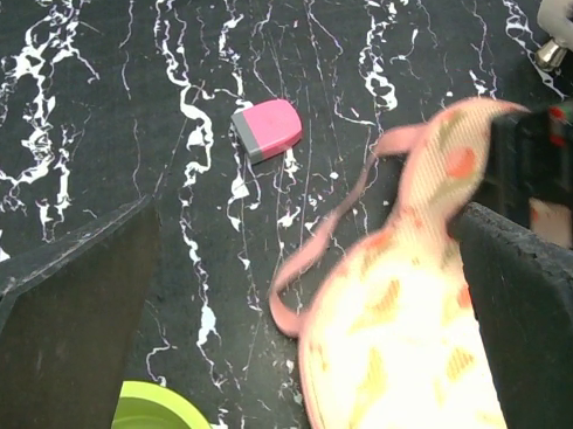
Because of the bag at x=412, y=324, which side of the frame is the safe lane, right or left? left
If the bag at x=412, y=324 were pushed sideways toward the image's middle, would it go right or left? left
